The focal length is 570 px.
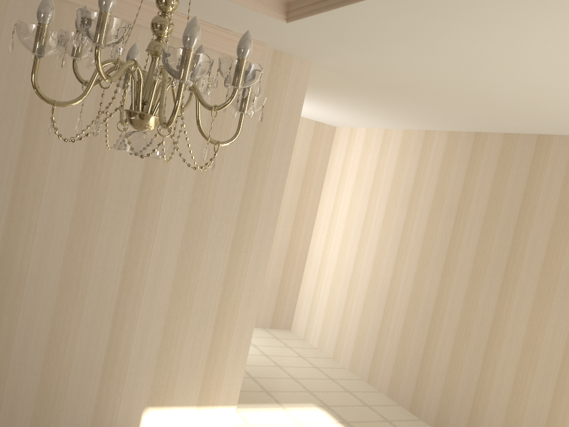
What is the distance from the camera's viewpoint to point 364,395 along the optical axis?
511 centimetres

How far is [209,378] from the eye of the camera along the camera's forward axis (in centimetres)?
358

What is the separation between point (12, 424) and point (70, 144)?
1534mm

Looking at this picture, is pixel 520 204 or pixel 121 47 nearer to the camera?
pixel 121 47

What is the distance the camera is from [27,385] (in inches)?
121

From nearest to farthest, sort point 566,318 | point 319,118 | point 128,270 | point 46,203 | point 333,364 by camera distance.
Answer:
point 46,203 → point 128,270 → point 566,318 → point 333,364 → point 319,118

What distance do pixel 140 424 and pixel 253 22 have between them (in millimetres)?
2401

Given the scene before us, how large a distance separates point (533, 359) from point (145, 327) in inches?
106

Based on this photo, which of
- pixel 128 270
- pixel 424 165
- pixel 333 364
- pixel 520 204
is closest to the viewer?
pixel 128 270

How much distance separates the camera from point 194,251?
3401 mm

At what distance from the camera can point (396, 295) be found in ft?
17.4

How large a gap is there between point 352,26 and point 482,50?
602 mm

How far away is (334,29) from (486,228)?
8.13ft

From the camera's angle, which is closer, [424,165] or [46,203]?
[46,203]

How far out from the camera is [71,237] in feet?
10.0

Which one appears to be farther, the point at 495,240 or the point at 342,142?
the point at 342,142

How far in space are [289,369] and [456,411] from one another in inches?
62.8

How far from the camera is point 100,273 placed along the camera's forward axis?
3.16 meters

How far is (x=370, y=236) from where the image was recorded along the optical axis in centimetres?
580

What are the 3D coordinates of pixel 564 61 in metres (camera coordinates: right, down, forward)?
(1.21, -0.66, 2.44)

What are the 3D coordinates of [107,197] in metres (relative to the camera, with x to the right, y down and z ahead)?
(-0.97, -0.09, 3.12)

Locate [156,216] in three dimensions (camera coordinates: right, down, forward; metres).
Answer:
(-0.73, 0.02, 3.26)

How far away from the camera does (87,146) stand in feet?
9.94
